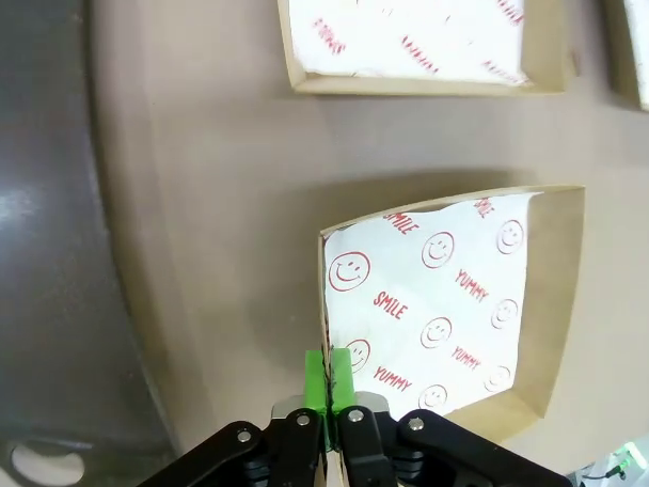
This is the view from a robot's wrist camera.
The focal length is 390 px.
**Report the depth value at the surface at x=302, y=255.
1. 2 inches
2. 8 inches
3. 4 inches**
2.

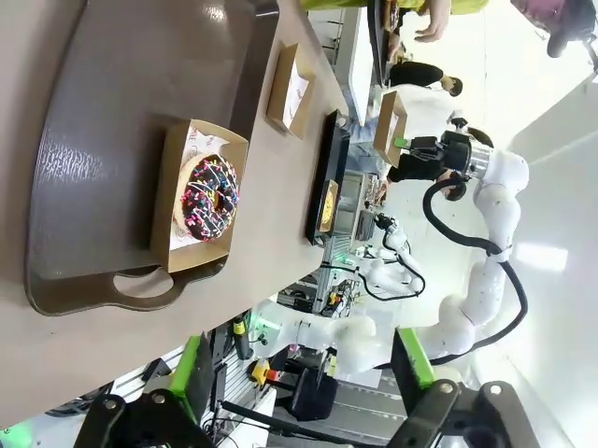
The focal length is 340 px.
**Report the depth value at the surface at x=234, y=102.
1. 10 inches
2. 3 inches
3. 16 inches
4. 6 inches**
3.

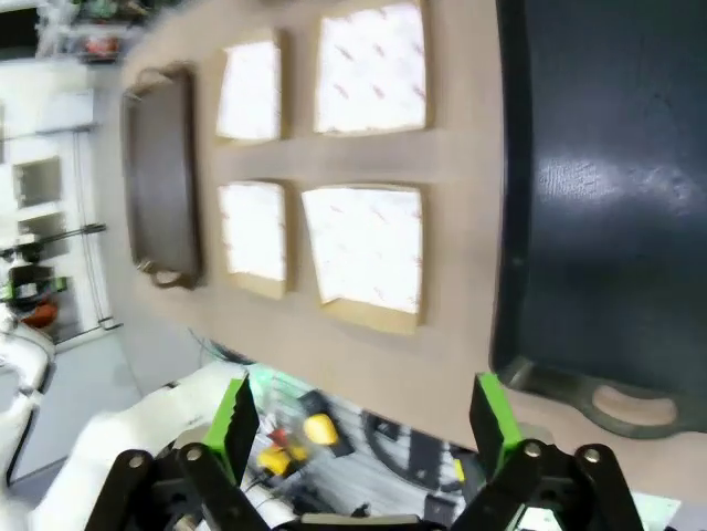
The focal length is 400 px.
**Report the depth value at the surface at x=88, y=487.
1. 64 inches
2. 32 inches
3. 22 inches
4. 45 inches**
3.

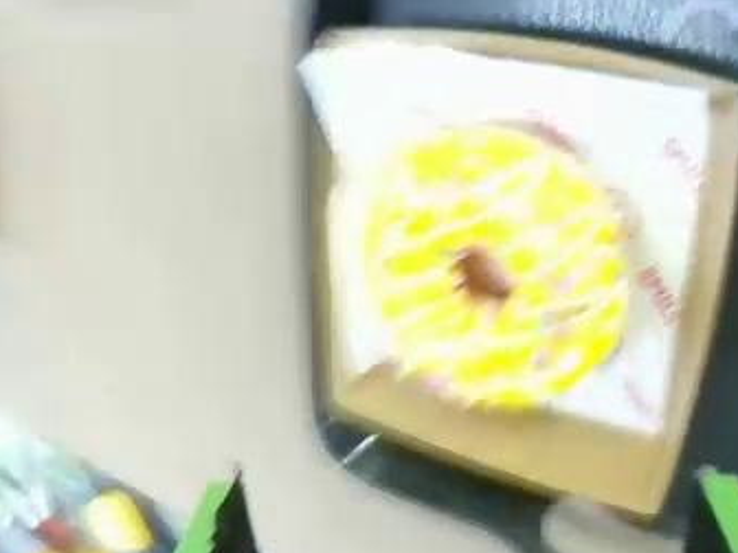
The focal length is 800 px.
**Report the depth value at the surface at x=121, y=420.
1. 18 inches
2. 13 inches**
1.

